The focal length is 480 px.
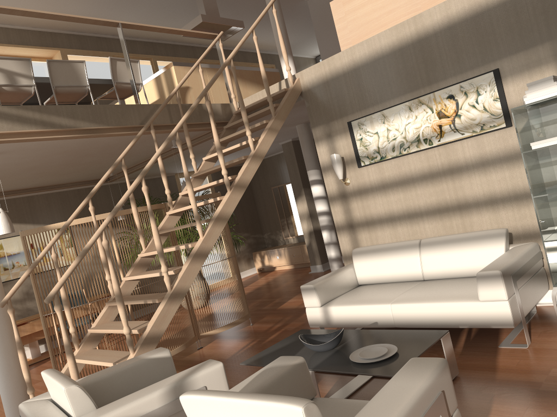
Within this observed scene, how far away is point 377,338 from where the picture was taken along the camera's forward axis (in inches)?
127

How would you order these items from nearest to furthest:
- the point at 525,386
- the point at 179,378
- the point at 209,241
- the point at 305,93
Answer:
the point at 179,378, the point at 525,386, the point at 209,241, the point at 305,93

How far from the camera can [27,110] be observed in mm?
4229

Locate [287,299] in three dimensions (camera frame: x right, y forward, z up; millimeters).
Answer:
(127, 6808, -1286)

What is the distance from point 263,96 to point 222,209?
2.04 m

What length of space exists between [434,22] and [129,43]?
6689 millimetres

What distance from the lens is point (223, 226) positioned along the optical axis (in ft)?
13.8

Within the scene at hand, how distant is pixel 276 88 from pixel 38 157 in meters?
2.79

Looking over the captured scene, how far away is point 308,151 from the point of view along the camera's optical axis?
7.03 metres

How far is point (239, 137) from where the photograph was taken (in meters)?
5.41

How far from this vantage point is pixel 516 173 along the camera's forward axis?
4003 millimetres

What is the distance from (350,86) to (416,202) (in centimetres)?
136

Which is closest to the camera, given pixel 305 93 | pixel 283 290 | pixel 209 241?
pixel 209 241

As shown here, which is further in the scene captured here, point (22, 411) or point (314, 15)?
point (314, 15)

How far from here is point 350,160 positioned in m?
5.07

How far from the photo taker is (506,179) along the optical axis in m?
4.06

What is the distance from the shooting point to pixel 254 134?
7.00 metres

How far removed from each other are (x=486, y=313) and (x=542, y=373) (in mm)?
503

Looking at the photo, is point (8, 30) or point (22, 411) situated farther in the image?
point (8, 30)

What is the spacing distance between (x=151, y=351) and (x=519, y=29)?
145 inches

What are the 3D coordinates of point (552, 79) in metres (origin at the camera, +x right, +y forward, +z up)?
(1.85, 3.25, 0.87)

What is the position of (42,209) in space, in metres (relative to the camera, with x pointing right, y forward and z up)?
(-3.69, 7.54, -0.02)

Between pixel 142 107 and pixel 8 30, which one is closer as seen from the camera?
pixel 142 107
